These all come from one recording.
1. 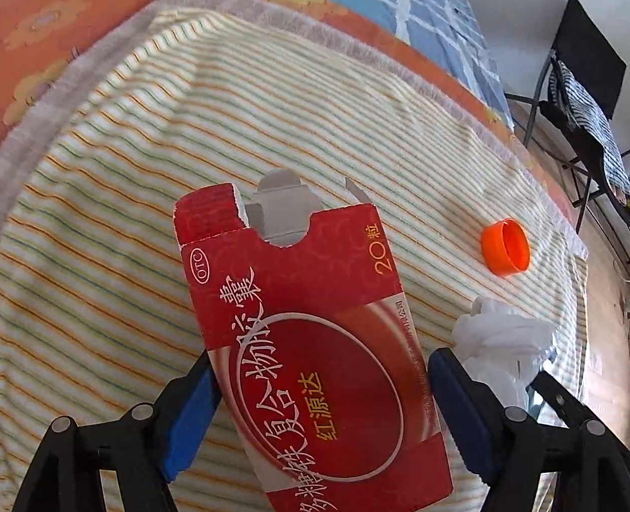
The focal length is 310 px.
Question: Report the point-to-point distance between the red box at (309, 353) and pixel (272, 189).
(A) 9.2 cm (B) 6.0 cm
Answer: (B)

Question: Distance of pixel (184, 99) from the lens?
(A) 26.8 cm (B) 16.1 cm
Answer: (B)

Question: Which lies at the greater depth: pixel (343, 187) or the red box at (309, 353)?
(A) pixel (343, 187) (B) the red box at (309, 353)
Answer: (A)

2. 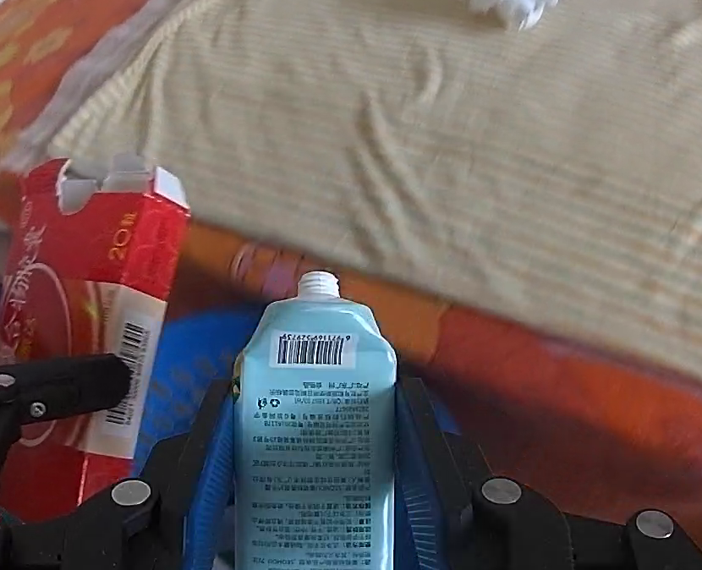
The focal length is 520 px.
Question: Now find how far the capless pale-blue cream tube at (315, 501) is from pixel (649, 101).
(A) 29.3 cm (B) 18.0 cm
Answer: (A)

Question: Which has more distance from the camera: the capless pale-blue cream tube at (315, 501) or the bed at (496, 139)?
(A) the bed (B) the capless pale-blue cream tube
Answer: (A)

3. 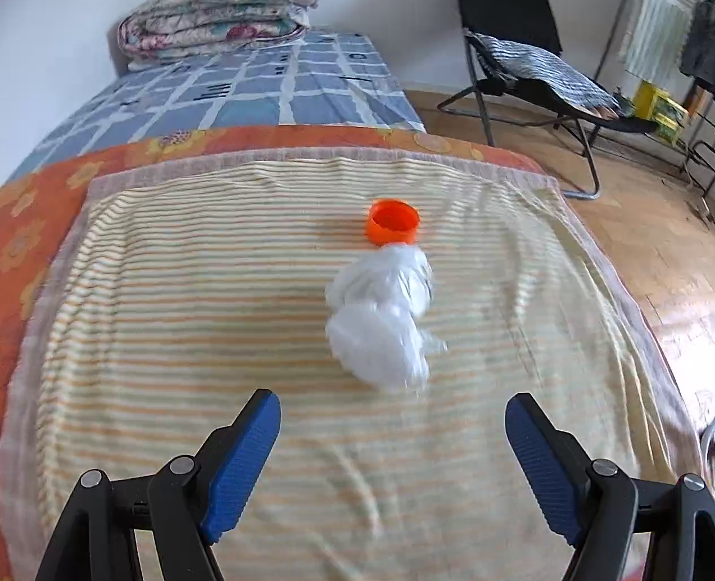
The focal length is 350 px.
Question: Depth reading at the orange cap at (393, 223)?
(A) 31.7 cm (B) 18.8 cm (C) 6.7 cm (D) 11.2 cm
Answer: (A)

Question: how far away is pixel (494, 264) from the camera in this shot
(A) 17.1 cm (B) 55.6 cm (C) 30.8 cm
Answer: (C)

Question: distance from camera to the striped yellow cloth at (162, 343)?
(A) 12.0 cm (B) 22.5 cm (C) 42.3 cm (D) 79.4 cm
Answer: (B)

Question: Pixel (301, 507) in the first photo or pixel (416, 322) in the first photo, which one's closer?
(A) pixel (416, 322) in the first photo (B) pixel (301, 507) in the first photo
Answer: (B)

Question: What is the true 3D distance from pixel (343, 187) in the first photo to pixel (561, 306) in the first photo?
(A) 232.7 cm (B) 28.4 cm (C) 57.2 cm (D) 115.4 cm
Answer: (B)

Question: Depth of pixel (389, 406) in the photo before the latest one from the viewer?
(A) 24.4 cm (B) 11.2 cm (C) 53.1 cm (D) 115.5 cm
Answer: (B)

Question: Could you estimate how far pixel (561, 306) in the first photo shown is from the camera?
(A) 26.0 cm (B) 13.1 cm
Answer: (A)

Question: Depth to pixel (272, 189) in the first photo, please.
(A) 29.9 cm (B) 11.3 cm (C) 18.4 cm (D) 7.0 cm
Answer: (B)

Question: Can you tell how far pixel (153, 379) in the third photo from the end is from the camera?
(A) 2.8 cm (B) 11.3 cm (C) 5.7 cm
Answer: (B)

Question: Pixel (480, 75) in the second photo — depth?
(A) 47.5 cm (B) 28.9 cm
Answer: (B)

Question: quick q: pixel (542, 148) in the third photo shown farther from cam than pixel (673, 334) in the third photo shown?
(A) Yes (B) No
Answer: (A)

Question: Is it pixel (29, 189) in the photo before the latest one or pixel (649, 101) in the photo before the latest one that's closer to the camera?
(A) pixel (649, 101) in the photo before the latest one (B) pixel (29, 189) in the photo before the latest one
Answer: (B)

